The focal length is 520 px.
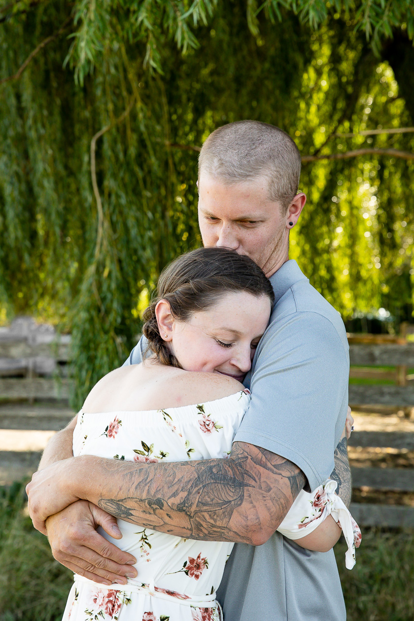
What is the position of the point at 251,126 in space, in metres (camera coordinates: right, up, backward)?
(0.11, 0.47, -1.32)

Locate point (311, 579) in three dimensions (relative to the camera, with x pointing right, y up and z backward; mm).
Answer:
(232, -597, -1146)

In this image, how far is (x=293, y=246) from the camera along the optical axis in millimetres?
3908

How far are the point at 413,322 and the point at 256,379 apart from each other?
10157mm

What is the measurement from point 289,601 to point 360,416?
6984mm

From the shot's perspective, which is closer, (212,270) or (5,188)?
(212,270)

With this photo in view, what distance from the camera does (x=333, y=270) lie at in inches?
158

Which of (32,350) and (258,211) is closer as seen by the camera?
(258,211)

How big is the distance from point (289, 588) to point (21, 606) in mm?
2537

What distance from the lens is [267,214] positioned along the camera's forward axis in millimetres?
1302

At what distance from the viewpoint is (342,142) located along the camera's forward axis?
3672mm

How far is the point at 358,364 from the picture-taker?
4297mm

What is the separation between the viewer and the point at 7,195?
2.93 m

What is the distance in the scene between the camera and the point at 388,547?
11.3 feet

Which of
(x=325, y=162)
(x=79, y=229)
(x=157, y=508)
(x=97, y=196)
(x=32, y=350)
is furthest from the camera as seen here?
(x=32, y=350)

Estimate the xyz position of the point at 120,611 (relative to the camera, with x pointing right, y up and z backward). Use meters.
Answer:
(-0.18, -0.62, -1.07)

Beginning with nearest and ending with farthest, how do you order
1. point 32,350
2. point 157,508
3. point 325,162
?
point 157,508
point 325,162
point 32,350

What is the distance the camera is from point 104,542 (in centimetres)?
104

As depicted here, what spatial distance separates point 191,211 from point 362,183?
1783mm

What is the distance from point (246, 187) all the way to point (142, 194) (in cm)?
154

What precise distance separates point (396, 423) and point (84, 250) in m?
5.67

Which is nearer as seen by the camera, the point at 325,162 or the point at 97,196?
the point at 97,196

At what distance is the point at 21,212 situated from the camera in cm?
301
